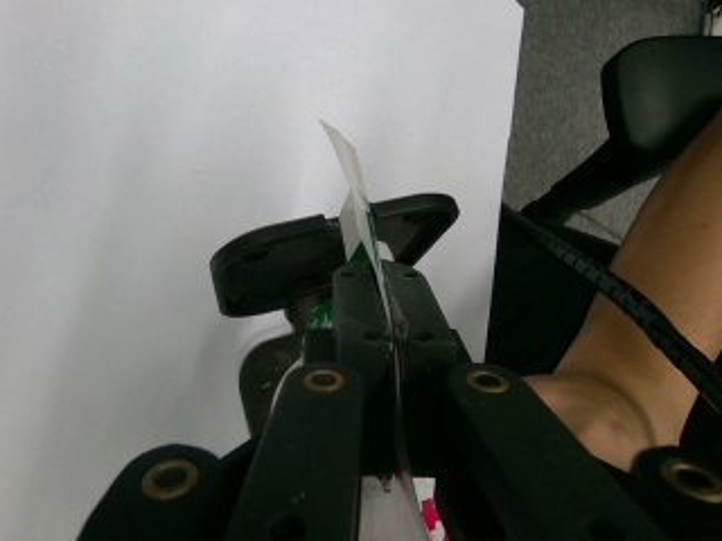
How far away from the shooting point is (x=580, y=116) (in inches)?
44.50

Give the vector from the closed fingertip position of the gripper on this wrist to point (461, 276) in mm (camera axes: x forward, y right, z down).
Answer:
(199, 60, -4)

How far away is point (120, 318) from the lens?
0.257 metres

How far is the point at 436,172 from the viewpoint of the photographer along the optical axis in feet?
1.025

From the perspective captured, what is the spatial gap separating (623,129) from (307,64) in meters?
0.229

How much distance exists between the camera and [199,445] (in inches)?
10.30

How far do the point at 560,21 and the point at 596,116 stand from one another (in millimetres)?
230

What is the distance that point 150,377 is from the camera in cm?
25.9

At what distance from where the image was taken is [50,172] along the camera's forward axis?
0.252 meters

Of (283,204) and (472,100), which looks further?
(472,100)

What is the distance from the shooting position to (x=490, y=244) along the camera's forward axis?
32.0 cm

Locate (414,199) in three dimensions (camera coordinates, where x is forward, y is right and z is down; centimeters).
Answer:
(11.8, 1.3, -1.7)

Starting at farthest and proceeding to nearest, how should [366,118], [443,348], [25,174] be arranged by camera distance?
[366,118] → [25,174] → [443,348]

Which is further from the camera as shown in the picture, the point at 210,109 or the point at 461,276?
the point at 461,276

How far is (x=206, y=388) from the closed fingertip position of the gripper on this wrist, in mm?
185

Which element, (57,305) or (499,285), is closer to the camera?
(57,305)

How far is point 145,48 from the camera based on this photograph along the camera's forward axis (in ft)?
0.882

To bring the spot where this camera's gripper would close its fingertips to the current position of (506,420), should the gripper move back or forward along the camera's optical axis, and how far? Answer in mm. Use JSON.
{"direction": "back", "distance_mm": 50}

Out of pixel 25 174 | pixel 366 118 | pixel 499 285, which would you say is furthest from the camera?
pixel 499 285

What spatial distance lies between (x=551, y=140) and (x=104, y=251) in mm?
1053

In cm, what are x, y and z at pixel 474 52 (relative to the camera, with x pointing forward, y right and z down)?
(32.4, 7.4, -14.3)

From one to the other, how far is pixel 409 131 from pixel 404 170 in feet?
0.082

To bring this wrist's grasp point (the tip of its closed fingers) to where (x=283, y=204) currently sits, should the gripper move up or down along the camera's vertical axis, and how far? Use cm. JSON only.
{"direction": "up", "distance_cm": 4.7}

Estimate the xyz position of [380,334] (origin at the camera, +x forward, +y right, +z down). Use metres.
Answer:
(0.086, 0.003, 0.011)

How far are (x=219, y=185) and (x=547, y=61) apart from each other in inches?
41.68

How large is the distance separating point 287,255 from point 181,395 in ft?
0.583

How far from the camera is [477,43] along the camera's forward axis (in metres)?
0.325
